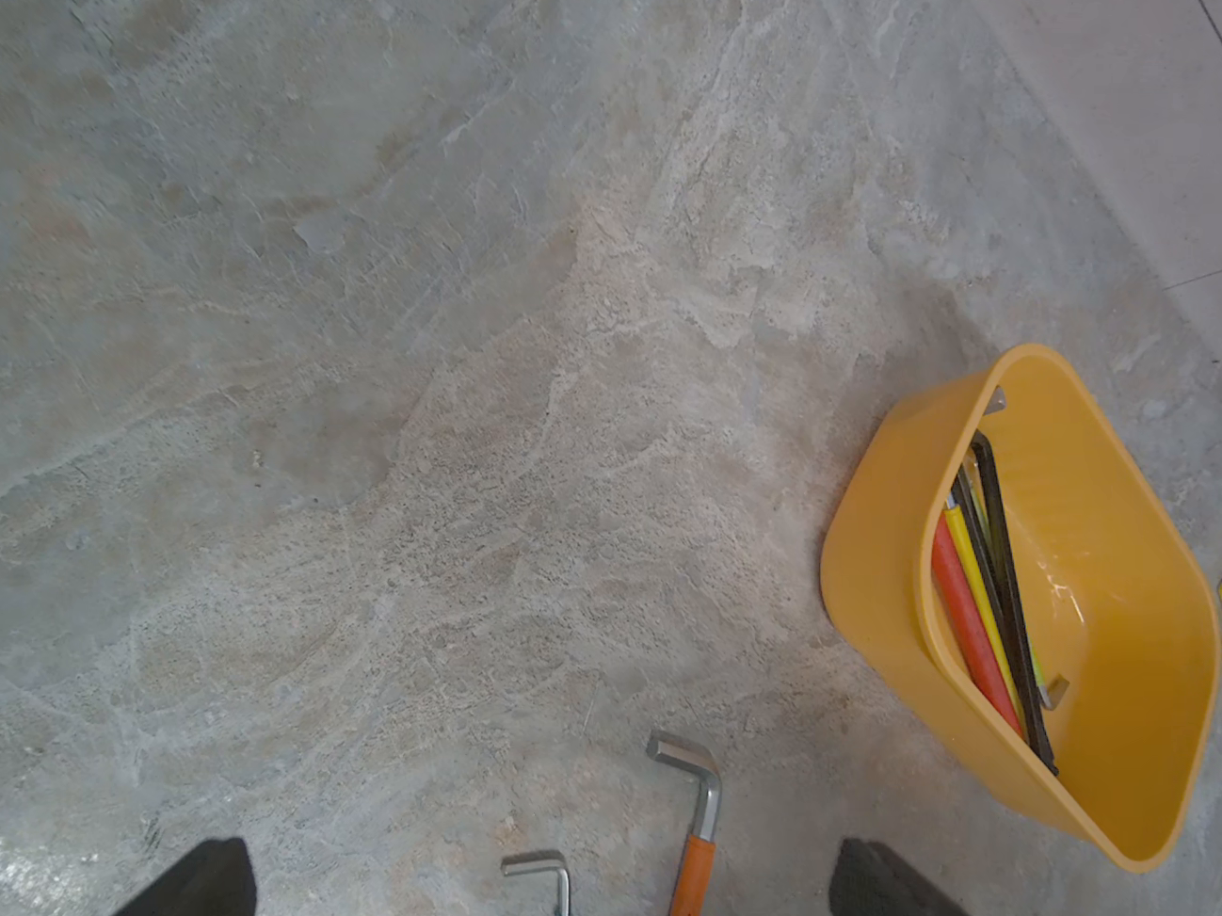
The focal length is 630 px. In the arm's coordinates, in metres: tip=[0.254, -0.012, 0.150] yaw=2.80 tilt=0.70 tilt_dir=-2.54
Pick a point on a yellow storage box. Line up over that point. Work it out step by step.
Yellow storage box: pixel (869, 547)
Spot straight below the gripper: (365, 690)
Error right in the image ≈ 0.211 m
Error up in the image ≈ 0.046 m
Image right, in the arm's axes = (cos(yaw), sin(yaw)) = (cos(2.80), sin(2.80)) = (-0.942, 0.335)
Image up, in the arm's axes = (-sin(yaw), cos(yaw)) = (-0.335, -0.942)
Move = error right × image right + error up × image up = 0.211 × (-0.942, 0.335) + 0.046 × (-0.335, -0.942) = (-0.214, 0.027) m
Goal = tip + move = (0.254, -0.012) + (-0.214, 0.027) = (0.040, 0.015) m
Length of the move = √((-0.214)² + 0.027²) = 0.216 m
Lined up already (within 0.02 m)? 0.216 ≥ 0.02, so no
